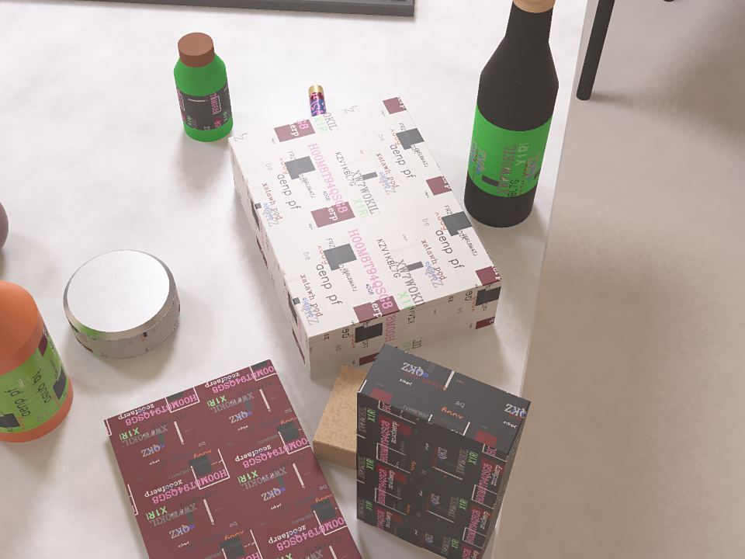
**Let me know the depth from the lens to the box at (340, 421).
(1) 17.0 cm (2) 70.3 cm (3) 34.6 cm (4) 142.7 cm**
2

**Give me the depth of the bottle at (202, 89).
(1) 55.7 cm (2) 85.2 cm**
2

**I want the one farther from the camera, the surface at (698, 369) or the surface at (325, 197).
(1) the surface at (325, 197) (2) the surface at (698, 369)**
2

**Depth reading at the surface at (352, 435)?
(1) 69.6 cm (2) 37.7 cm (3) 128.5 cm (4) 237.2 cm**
1

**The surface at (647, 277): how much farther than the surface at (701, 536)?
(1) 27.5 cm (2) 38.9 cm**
1

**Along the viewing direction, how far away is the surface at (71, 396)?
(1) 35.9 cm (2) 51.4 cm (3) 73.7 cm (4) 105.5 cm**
3

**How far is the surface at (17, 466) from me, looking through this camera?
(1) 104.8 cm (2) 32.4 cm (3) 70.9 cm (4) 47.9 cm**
3

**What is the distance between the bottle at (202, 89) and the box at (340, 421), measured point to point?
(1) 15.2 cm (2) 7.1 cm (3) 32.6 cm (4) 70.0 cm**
3

